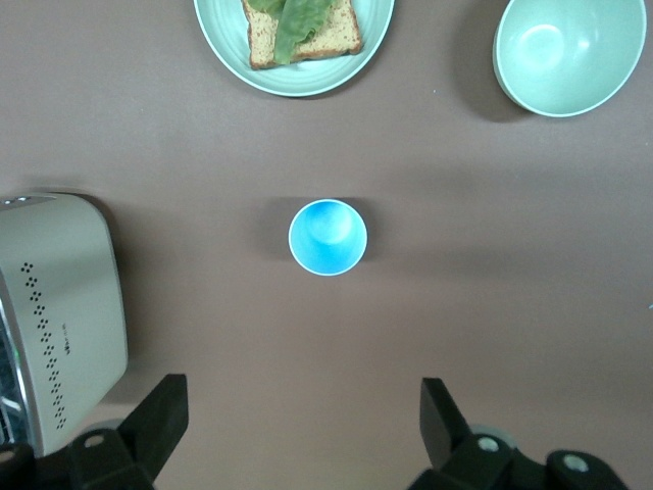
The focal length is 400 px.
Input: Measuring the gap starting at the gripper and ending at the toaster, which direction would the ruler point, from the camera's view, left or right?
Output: left
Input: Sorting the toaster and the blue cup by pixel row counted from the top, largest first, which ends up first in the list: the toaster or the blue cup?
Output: the toaster
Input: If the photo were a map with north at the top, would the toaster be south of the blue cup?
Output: yes
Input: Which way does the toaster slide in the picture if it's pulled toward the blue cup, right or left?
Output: right
